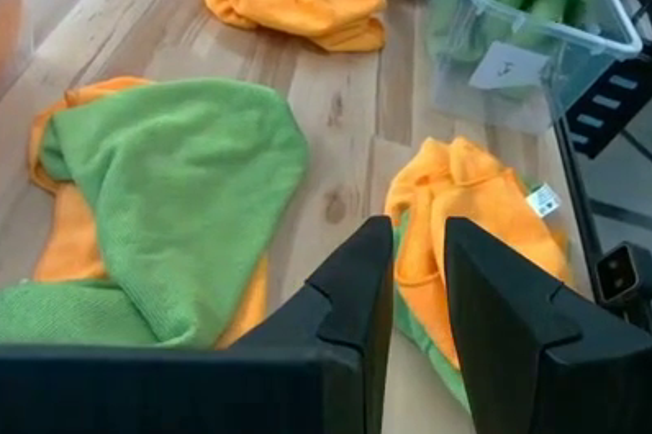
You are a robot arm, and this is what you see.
Which way must the camera pan, right or left, for the orange cloth at (71,262) to arrive at the middle of the frame?
Answer:
left
To move the orange cloth at (71,262) toward the frame edge it is already nearest, should the wrist yaw left or right?
Answer:
right
Rotate the picture 90 degrees clockwise: which edge, bottom or top, is the green towel at (181,153) now closer to?
Answer:
top
